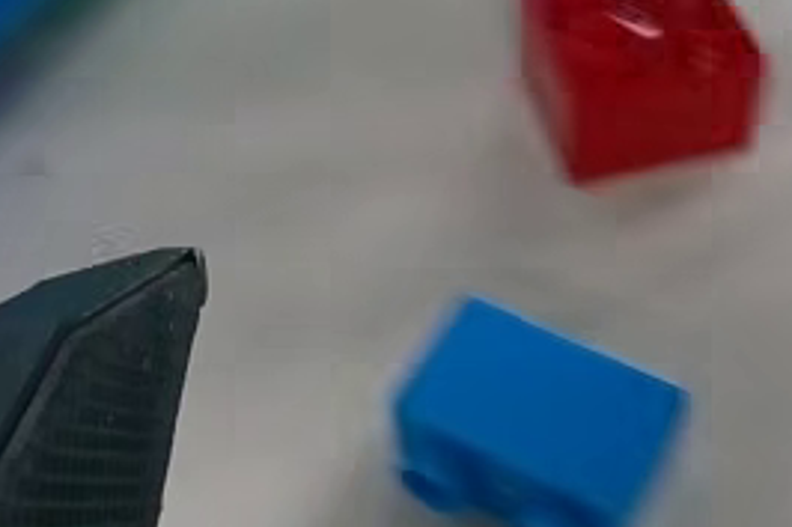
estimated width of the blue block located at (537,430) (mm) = 32
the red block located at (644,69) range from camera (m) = 0.179
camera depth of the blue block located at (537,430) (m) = 0.140
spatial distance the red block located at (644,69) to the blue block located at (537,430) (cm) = 6.4
